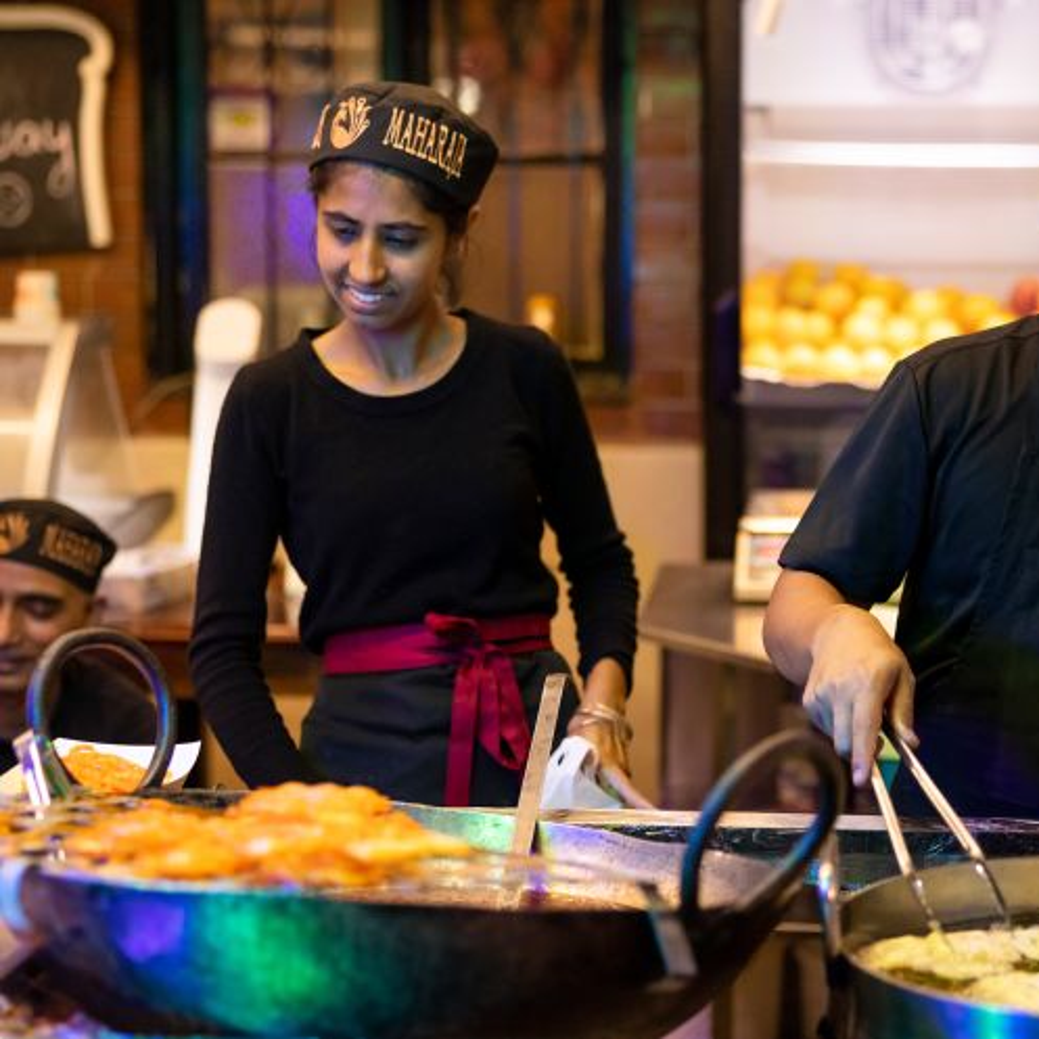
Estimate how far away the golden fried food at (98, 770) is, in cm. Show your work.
Opposite edges: (61, 757), (139, 784)
Physical span ≈ 6.5 cm
Apparent span = √((139 − 61)² + (784 − 757)²) = 83 px
Focal length ≈ 3430 px
Distance from the camera = focal length × physical span / apparent span = 3430 × 6.5 / 83 = 268.6 cm
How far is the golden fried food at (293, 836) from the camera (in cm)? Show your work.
Opposite edges: (62, 848), (474, 848)
Physical span ≈ 26.5 cm
Apparent span = 474 − 62 = 412 px
Distance from the camera = focal length × physical span / apparent span = 3430 × 26.5 / 412 = 220.6 cm
